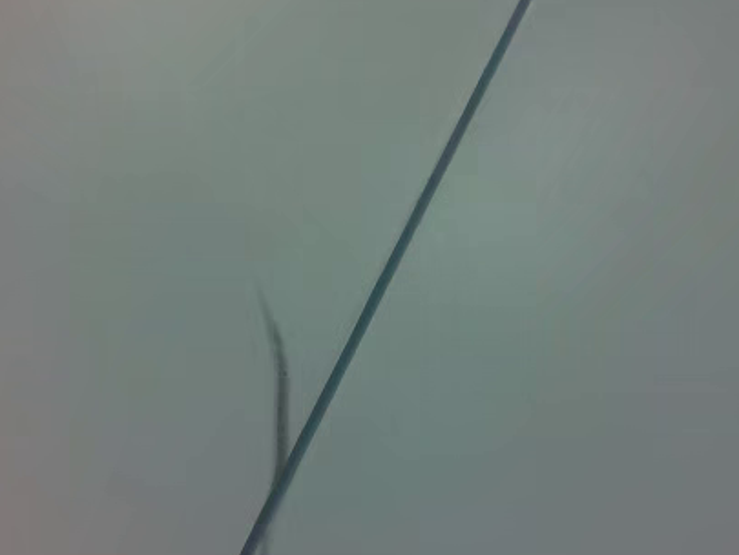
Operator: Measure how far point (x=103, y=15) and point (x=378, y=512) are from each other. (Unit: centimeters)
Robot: 20.3
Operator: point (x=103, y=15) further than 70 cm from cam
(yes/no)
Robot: No
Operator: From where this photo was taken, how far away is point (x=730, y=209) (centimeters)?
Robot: 48.3
